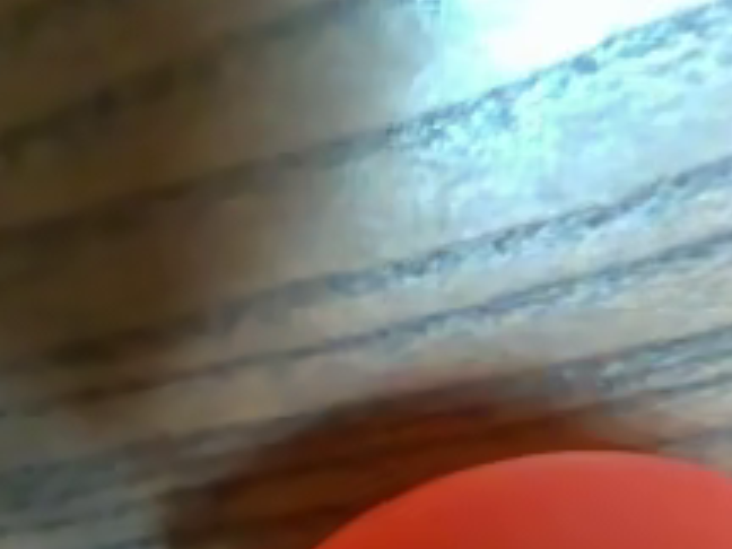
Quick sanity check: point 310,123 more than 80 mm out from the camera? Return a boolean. True
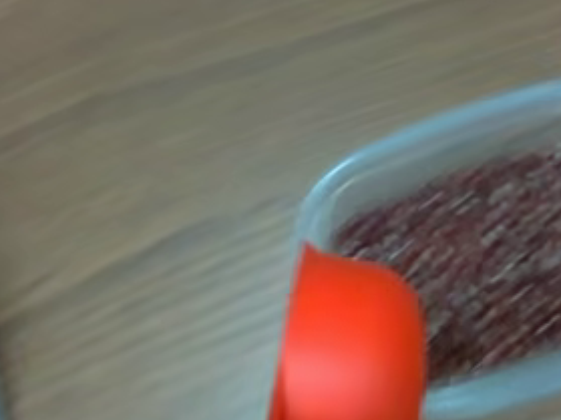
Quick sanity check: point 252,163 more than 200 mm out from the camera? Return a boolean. True
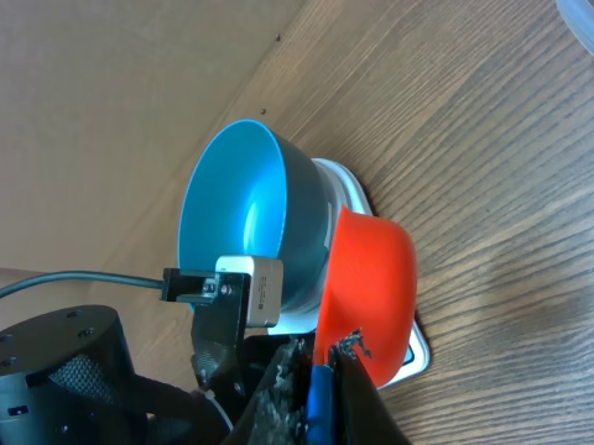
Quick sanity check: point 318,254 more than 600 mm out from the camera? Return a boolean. False
